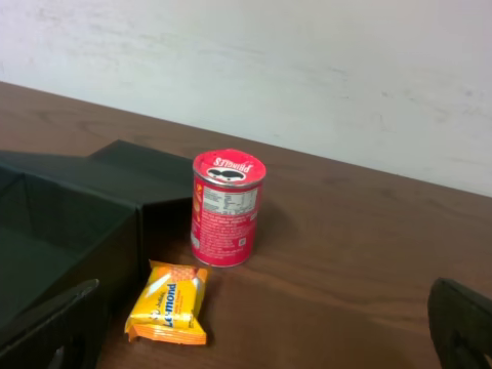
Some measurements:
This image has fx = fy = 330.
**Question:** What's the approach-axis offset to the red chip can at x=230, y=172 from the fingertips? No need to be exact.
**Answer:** Approximately 22 centimeters.

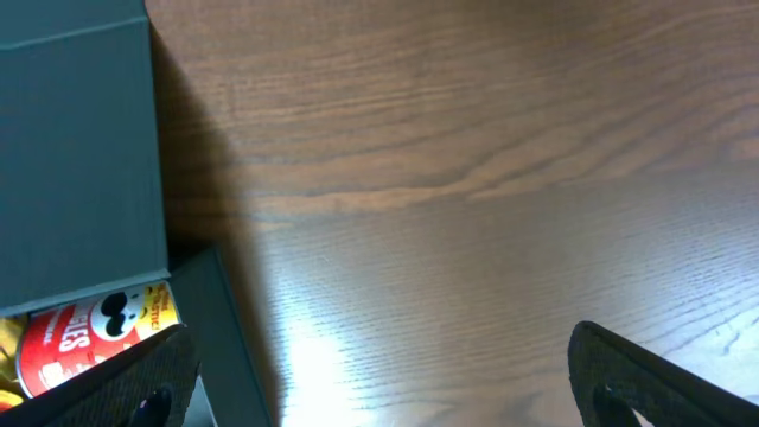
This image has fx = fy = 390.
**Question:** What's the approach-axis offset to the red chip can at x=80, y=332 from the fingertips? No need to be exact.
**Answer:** Approximately 11 centimeters.

